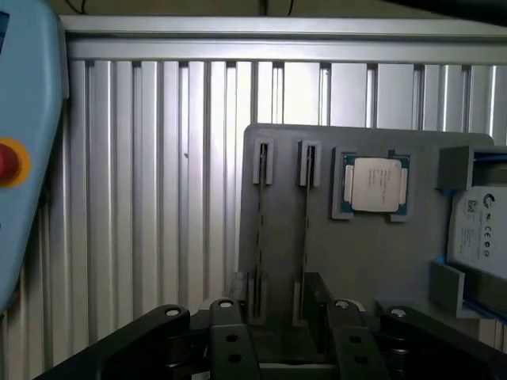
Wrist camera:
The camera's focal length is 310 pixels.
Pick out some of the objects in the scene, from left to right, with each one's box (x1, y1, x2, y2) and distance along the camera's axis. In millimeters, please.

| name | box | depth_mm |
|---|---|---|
| gray plastic tray | [239, 124, 493, 334] | 260 |
| CPU processor | [341, 153, 410, 215] | 244 |

